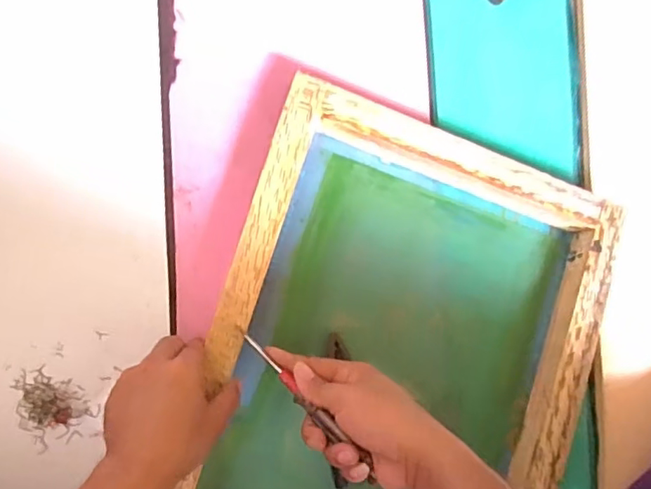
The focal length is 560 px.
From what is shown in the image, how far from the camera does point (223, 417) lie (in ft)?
1.44

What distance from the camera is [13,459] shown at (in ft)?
1.47

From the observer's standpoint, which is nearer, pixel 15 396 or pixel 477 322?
pixel 15 396

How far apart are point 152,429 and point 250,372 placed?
140 mm

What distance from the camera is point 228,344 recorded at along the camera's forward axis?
0.48m

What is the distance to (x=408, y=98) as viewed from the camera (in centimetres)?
62.2

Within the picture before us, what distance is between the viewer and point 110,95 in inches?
21.46

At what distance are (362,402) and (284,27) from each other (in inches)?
15.26

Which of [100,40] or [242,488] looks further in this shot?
[100,40]

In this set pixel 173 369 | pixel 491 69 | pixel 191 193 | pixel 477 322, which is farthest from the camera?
pixel 491 69

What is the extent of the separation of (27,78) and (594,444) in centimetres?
68.0

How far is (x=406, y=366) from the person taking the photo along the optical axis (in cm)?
57.4

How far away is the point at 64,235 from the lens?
1.657ft

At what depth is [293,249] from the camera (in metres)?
0.55

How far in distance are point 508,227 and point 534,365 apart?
14.5 centimetres

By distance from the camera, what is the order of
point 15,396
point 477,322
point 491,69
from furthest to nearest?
point 491,69
point 477,322
point 15,396

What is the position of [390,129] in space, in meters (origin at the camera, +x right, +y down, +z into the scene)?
(0.060, -0.107, 0.569)

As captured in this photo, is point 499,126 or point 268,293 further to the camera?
point 499,126

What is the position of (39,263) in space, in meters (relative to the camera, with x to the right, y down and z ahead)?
(-0.264, 0.018, 0.492)

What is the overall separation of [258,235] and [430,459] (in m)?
0.25

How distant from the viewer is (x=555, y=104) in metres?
0.66

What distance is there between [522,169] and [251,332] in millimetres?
316

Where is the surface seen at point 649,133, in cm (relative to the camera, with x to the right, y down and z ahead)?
(41.5, -13.6, 79.7)
